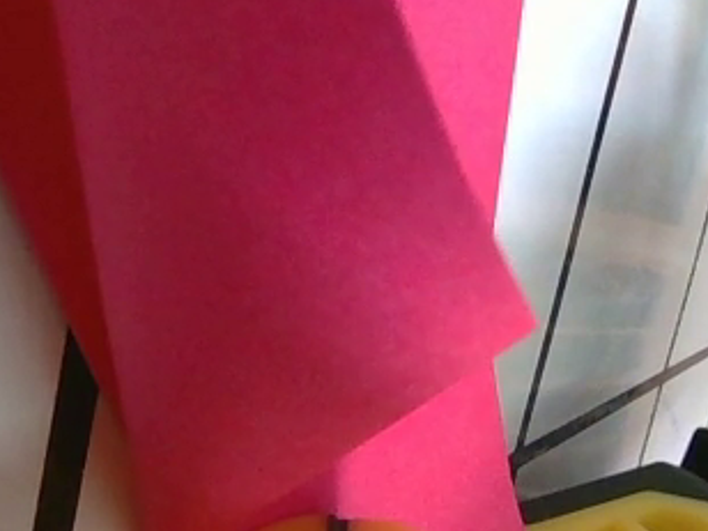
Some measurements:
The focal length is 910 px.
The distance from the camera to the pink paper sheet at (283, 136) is 67mm.
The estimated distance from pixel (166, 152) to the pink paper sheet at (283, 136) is 11mm.
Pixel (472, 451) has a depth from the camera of 116mm.
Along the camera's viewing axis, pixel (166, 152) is 60mm out.
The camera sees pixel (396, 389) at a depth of 89mm.
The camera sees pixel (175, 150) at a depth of 60mm.
